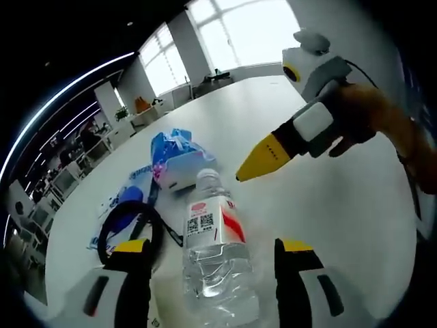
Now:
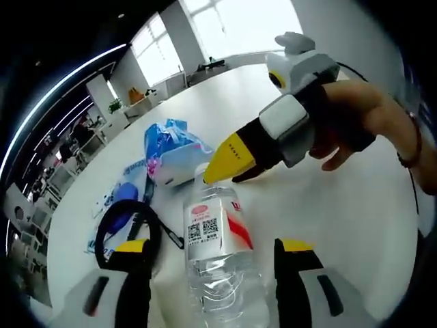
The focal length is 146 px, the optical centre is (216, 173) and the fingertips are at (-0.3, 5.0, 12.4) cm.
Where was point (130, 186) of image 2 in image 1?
[135, 189]
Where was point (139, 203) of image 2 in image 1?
[144, 204]
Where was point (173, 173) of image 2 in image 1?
[176, 177]
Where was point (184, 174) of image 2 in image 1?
[187, 179]
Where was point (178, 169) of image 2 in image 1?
[182, 174]
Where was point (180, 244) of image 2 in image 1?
[180, 241]
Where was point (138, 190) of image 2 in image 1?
[143, 193]
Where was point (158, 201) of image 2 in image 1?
[162, 203]
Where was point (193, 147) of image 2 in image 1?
[196, 154]
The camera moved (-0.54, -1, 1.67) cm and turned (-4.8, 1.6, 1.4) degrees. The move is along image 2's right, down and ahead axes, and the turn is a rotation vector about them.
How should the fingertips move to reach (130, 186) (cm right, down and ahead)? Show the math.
In image 1: (135, 189)
Lens distortion: too large to triangulate
Depth ≈ 24.4 cm
Right of the camera ≈ -16.7 cm
Down from the camera ≈ 2.6 cm
From the fingertips = (right, down, depth) − fingertips = (-16.7, 2.6, 24.4) − (-0.3, 5.0, 12.4) = (-16.4, -2.4, 12.0) cm
Is that point where the fingertips would close? no
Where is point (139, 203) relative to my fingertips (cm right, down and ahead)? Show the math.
In image 1: (144, 204)
Lens distortion: too large to triangulate
Depth ≈ 20.1 cm
Right of the camera ≈ -12.0 cm
Down from the camera ≈ 4.6 cm
From the fingertips = (right, down, depth) − fingertips = (-12.0, 4.6, 20.1) − (-0.3, 5.0, 12.4) = (-11.7, -0.4, 7.7) cm
Is that point where the fingertips would close? no
